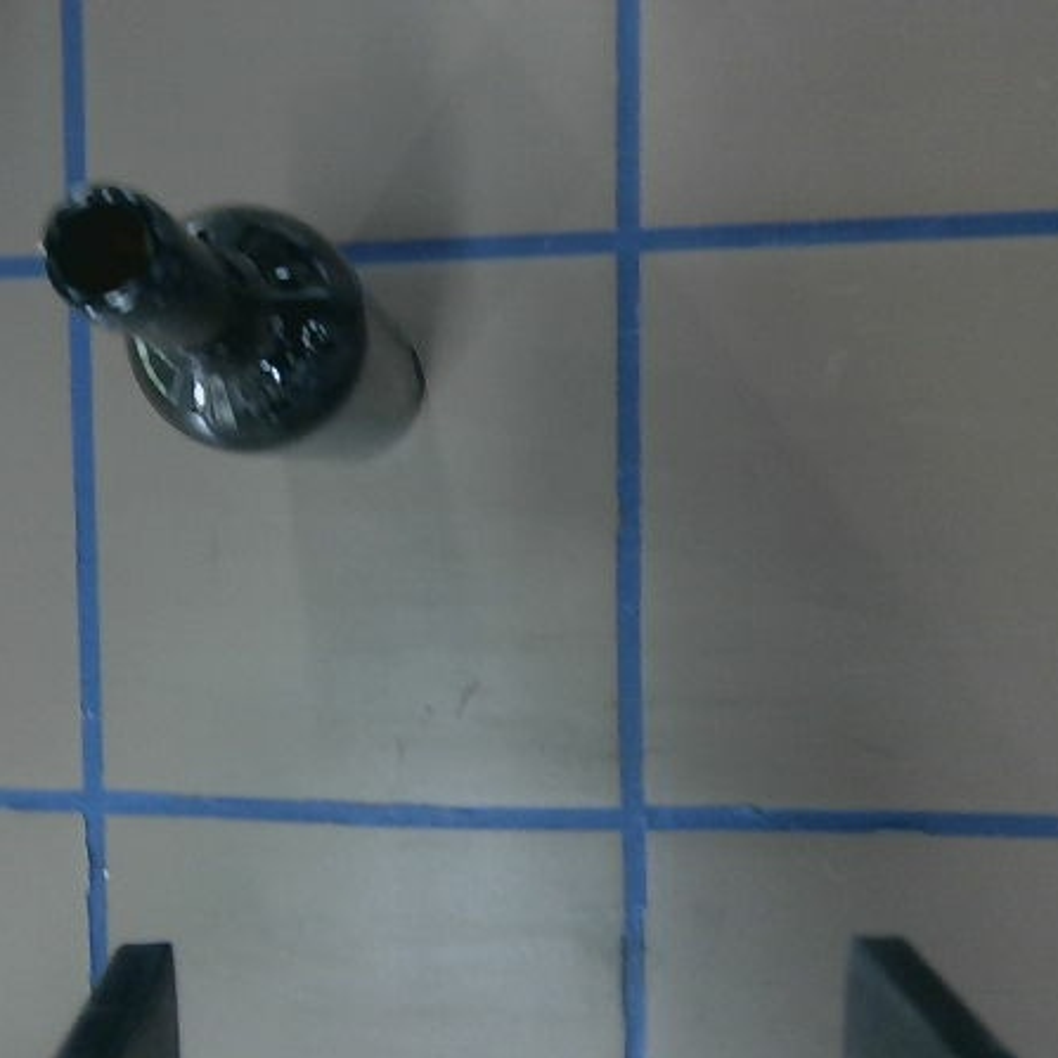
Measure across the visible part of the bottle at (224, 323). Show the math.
True size: about 6.7 cm
Edges: (144, 391), (325, 239)
Size in the image = sqrt((325 - 144)^2 + (391 - 239)^2) = 236 px
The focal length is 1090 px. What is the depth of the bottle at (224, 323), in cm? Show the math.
Distance from the camera = focal length * true size / size in the image = 1090 * 6.7 / 236 = 30.9 cm
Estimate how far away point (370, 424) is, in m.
0.41
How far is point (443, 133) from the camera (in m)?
0.46
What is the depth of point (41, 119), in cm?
48.6
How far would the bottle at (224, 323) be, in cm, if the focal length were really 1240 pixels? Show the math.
Distance from the camera = focal length * true size / size in the image = 1240 * 6.7 / 236 = 35.2 cm
